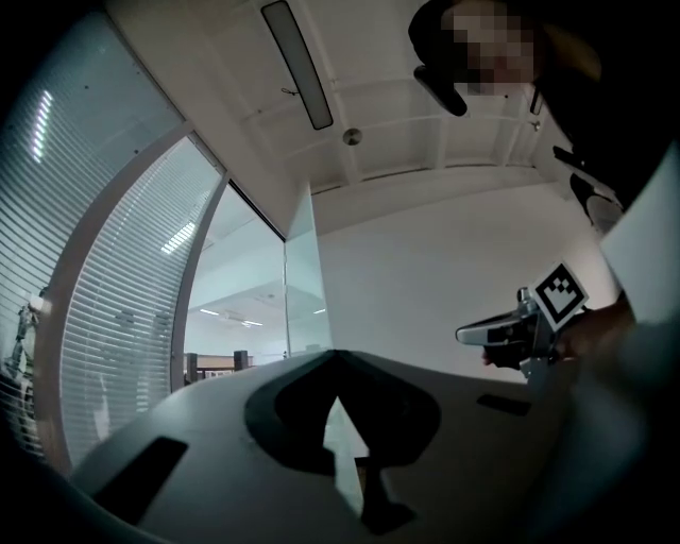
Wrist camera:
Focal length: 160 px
Q1. Tell me how far into the scene the spot at pixel (332, 173) sits, measured from the camera.
A1. About 2.44 meters

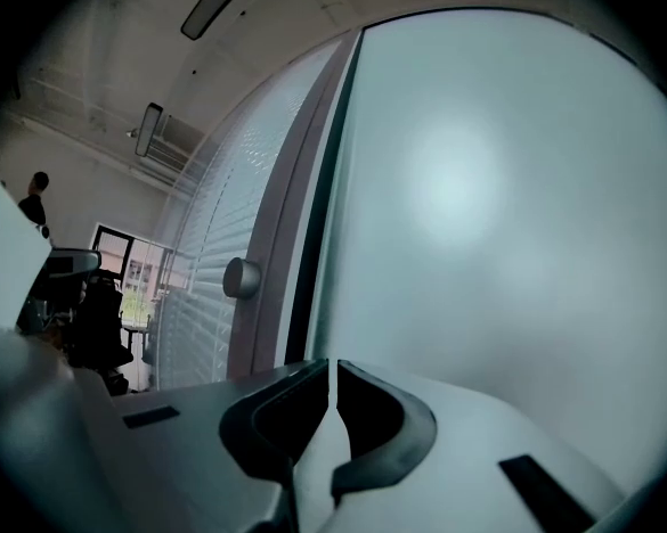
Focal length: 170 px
Q2. Tell me how far into the scene the spot at pixel (193, 337) sits, measured from the camera.
A2. About 0.24 meters

